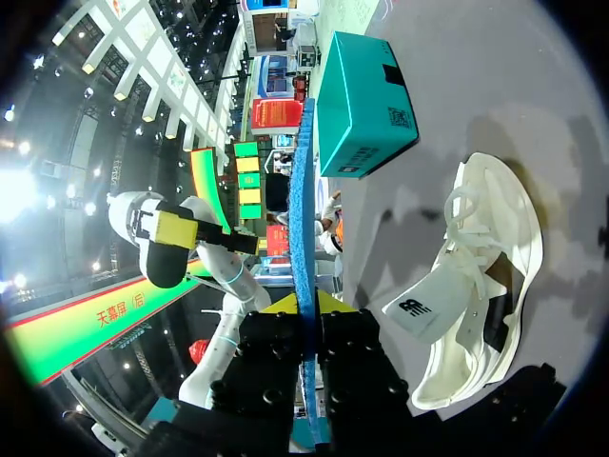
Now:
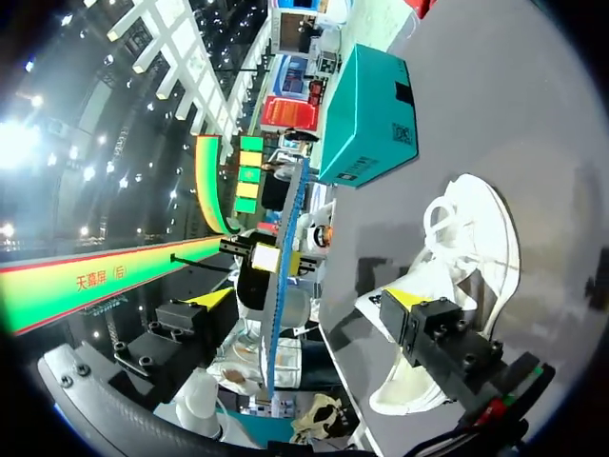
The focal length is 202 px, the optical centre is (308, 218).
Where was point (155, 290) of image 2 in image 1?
[178, 312]
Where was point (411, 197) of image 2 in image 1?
[419, 181]
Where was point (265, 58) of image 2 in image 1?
[244, 63]
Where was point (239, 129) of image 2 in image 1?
[231, 138]
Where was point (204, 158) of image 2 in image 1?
[201, 172]
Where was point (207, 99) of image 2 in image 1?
[194, 113]
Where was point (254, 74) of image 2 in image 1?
[236, 80]
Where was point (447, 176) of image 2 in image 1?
[452, 154]
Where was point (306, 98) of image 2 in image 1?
[292, 95]
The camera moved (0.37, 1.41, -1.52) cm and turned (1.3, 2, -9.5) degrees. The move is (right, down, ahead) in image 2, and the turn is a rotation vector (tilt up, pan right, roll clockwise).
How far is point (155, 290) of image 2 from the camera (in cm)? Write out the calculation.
Same point in image 1: (178, 312)
Lens distortion: too large to triangulate
Depth ~ 522.9 cm
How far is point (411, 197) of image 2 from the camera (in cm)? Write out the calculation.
Same point in image 1: (419, 181)
Lens distortion: too large to triangulate
Depth ~ 36.5 cm
